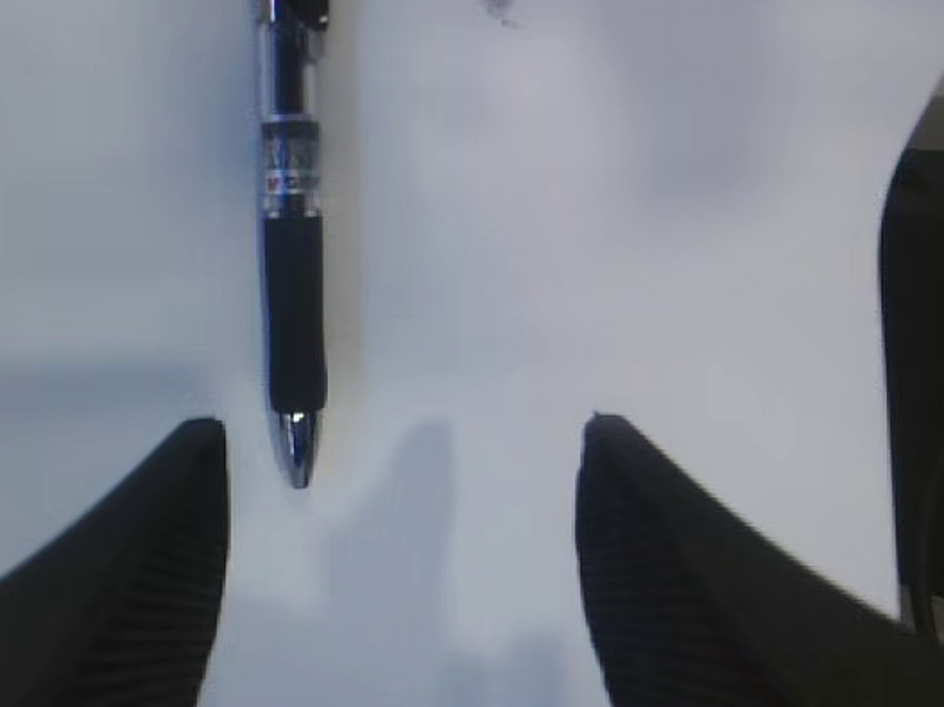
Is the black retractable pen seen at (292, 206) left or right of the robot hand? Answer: left
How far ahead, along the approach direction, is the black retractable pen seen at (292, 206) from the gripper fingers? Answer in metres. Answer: 0.054
